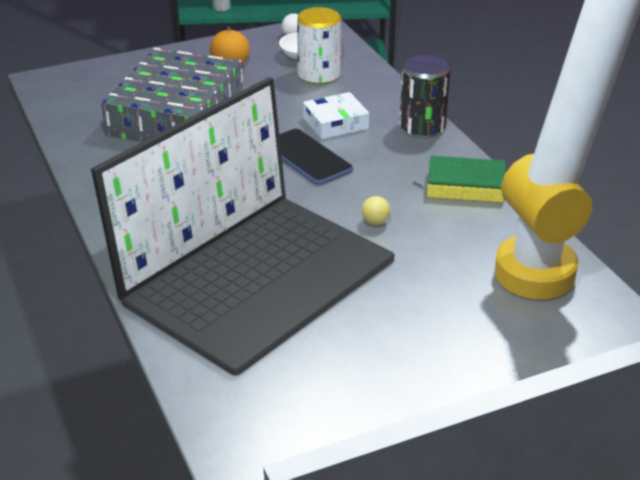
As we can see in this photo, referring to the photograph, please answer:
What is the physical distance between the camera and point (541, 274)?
1.386 meters

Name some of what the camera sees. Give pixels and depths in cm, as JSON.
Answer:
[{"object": "phone", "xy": [312, 158], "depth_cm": 166.1}, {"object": "laptop", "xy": [224, 235], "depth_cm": 149.3}]

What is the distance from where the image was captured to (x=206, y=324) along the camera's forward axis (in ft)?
4.403

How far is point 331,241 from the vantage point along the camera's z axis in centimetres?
148.3

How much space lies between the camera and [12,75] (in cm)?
189.6

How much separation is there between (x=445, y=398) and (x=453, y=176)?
1.404 feet

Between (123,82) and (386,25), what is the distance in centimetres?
211.0

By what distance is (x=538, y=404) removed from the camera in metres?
0.881

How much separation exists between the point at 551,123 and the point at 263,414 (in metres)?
0.479

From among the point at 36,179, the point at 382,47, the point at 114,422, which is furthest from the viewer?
the point at 382,47

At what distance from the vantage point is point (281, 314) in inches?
53.50

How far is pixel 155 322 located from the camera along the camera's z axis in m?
1.351

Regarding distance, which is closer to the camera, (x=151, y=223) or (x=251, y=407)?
(x=251, y=407)

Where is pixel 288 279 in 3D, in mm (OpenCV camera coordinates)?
(-41, 51, 1415)

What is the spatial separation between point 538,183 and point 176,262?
18.69 inches

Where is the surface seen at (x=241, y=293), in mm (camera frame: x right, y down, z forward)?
(-99, 68, 1391)

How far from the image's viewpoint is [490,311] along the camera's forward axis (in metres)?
1.382

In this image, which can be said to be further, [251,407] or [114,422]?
[114,422]
